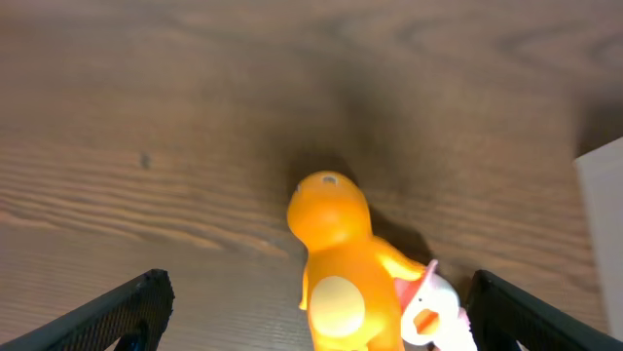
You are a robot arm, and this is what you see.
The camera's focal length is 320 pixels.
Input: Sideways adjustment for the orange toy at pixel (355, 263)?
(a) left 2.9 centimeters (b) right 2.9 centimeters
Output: b
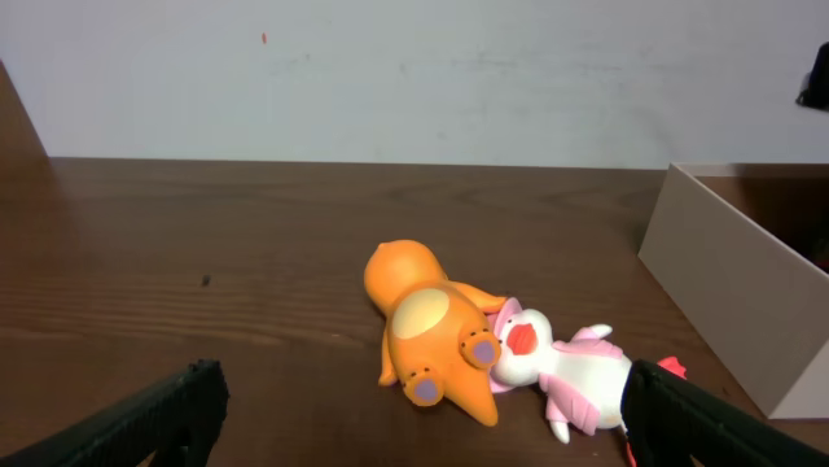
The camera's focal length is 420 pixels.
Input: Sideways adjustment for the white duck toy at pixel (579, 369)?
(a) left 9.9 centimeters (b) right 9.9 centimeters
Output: b
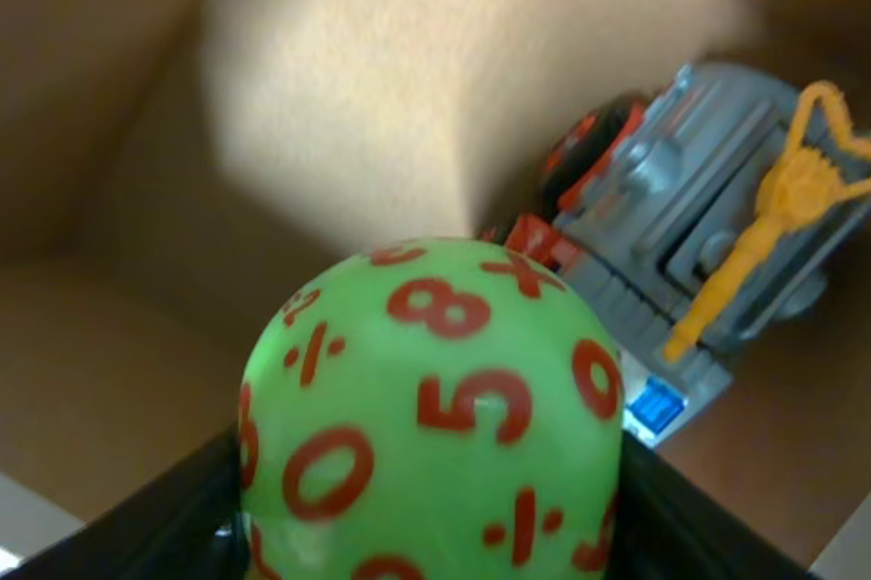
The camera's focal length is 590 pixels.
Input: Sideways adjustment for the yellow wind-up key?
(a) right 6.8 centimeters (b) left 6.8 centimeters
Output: a
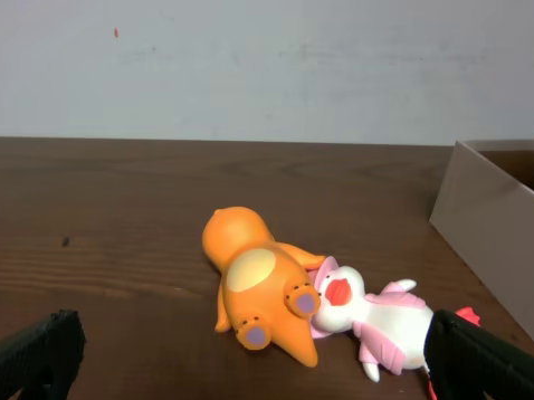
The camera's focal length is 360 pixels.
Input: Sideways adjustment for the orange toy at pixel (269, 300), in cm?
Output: Right 1.4 centimeters
